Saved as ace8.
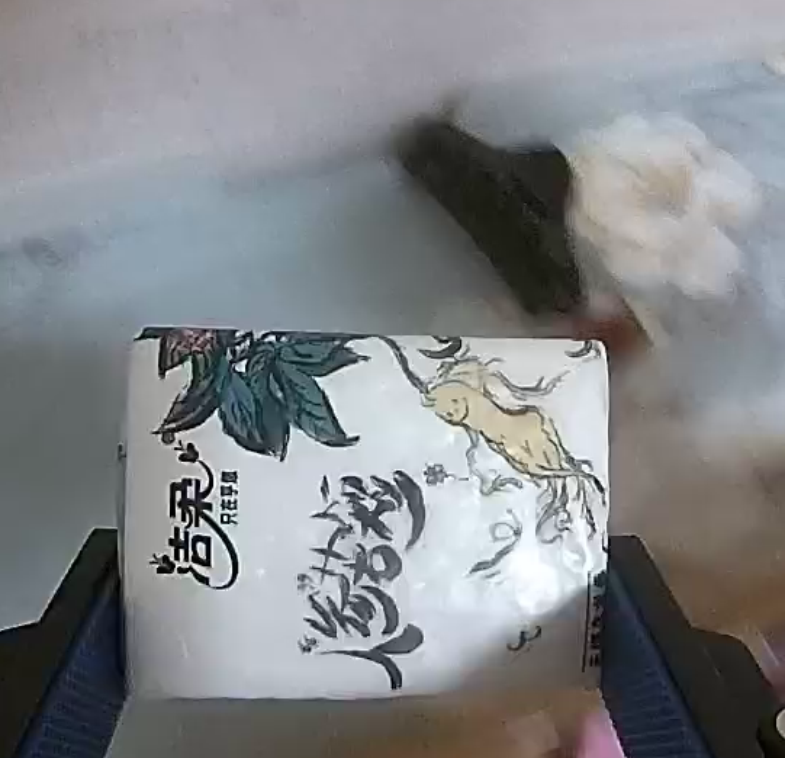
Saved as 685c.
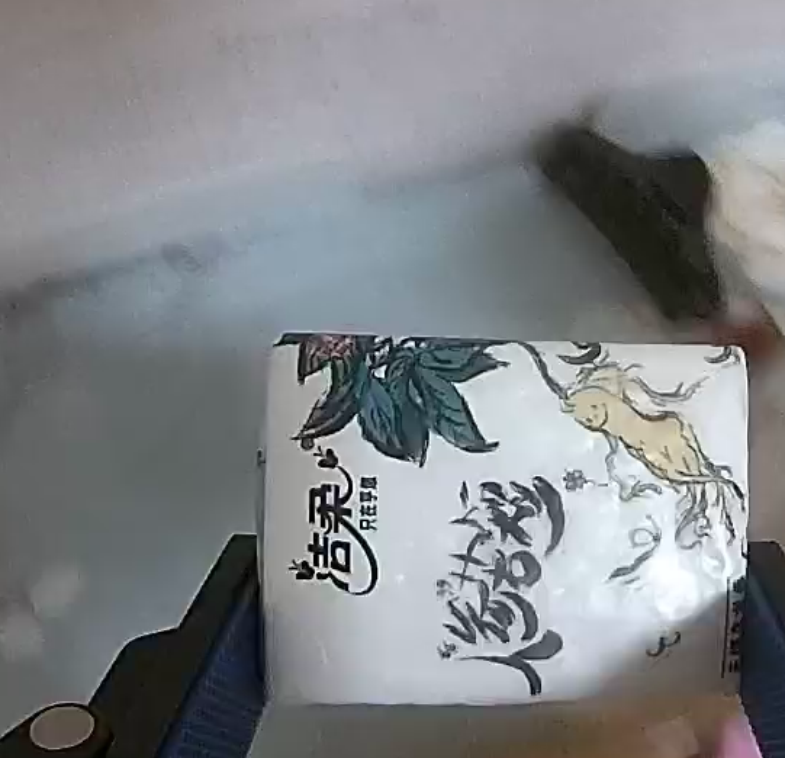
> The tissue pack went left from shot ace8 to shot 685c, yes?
No.
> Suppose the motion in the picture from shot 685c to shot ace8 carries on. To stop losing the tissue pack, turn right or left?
Left.
